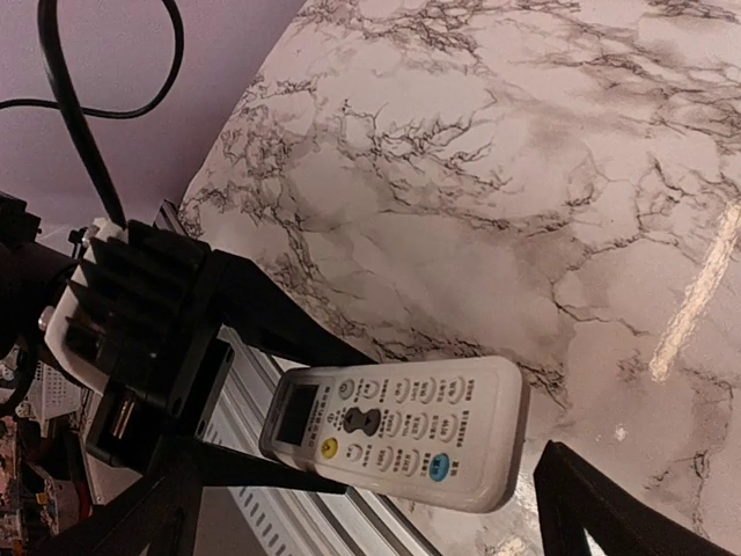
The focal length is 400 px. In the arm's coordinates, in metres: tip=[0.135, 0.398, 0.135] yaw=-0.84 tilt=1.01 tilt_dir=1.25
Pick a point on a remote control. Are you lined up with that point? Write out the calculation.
Remote control: at (431, 433)
Where the gripper would land if lowered straight down: (421, 465)
Offset right in the picture ≈ 0.001 m
Offset up in the picture ≈ 0.010 m
Picture right, in the arm's axes = (cos(yaw), sin(yaw)) = (cos(-0.84), sin(-0.84)) = (0.667, -0.745)
Picture up, in the arm's axes = (-sin(yaw), cos(yaw)) = (0.745, 0.667)
Move = offset right · picture right + offset up · picture up = 0.001 · (0.667, -0.745) + 0.010 · (0.745, 0.667) = (0.008, 0.006) m
Target = tip + move = (0.135, 0.398) + (0.008, 0.006) = (0.143, 0.404) m
Length of the move = √(0.008² + 0.006²) = 0.010 m
Lined up (within 0.02 m)? 0.010 < 0.02, so yes
